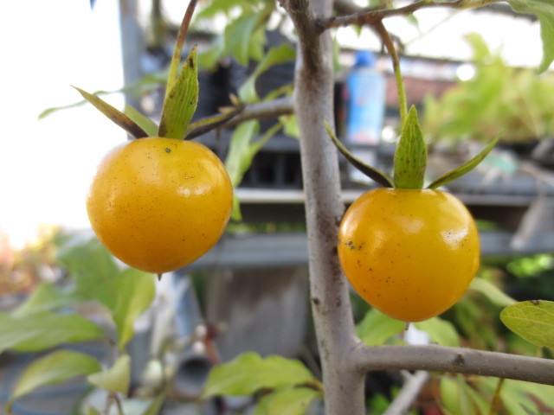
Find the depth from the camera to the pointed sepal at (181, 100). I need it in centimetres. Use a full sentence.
The distance from the camera to the pointed sepal at (181, 100) is 9 centimetres.
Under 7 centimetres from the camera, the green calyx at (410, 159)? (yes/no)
no
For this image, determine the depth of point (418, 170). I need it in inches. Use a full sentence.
Looking through the camera, point (418, 170) is about 3 inches away.
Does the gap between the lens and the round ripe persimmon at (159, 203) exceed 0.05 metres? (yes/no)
yes
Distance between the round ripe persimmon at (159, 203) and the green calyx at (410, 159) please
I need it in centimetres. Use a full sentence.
The distance of the round ripe persimmon at (159, 203) from the green calyx at (410, 159) is about 5 centimetres.
